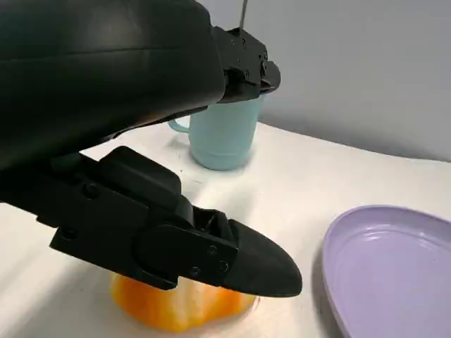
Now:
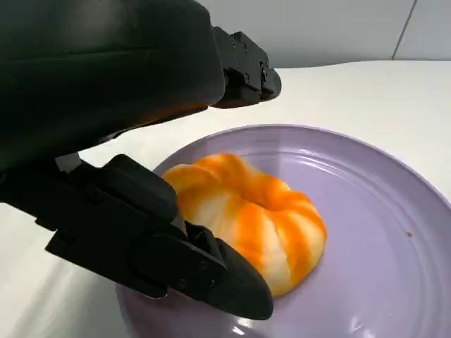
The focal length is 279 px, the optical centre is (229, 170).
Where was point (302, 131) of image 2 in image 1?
[434, 217]
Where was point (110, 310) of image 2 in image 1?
out of view
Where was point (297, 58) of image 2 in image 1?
[383, 142]
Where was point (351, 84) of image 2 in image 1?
[439, 178]
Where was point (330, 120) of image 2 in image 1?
[434, 208]
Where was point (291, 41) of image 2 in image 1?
[382, 127]
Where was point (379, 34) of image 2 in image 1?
out of view
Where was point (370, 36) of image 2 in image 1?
out of view
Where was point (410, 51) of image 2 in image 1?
out of view
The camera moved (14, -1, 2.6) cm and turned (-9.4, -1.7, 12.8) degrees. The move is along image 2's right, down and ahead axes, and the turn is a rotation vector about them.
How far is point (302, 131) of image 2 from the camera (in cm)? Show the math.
Match in image 1: (434, 217)
Lens distortion: small
Corrected for the turn = (434, 217) rotated by (9.4, 1.7, -12.8) degrees = (447, 123)
Disparity in x = 447 - 302 = 145 px
Pixels from centre = 447 - 229 = 218 px
Depth = (focal length · move right - pixels from centre · move ahead) / disparity = (279 · 14 - 218 · 2.6) / 145 = (3906 - 566.8) / 145 = 3339.2 / 145 = 23.0 cm
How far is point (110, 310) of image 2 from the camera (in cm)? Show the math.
Match in image 1: out of view, so can't triangulate
Depth by eye ≈ 15.8 cm
